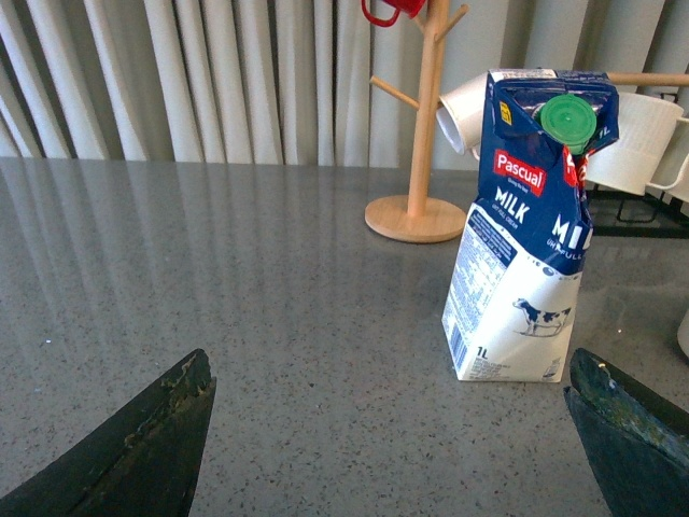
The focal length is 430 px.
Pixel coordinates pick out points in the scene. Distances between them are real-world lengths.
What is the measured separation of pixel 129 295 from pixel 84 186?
33.3 centimetres

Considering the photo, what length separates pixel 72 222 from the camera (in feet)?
1.693

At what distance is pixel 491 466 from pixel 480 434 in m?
0.023

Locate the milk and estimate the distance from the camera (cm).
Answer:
(528, 232), 25.0 cm

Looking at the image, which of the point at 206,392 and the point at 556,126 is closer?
the point at 206,392

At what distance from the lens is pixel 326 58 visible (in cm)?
65.3

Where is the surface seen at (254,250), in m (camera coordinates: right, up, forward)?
(-0.098, 0.016, 0.470)

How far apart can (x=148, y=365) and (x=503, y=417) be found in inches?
9.78

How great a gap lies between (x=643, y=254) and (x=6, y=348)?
0.624 m

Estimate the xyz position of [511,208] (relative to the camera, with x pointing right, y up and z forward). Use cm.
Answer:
(10.5, 3.6, 26.8)

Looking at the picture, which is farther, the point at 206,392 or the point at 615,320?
the point at 615,320

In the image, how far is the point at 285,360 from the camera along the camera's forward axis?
31.9 cm

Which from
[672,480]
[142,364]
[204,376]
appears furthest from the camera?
[142,364]

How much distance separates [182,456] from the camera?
84 millimetres

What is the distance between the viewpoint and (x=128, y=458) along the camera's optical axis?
67 mm

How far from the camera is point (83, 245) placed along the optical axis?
0.467 m

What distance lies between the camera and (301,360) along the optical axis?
0.319m

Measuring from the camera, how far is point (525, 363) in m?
0.284
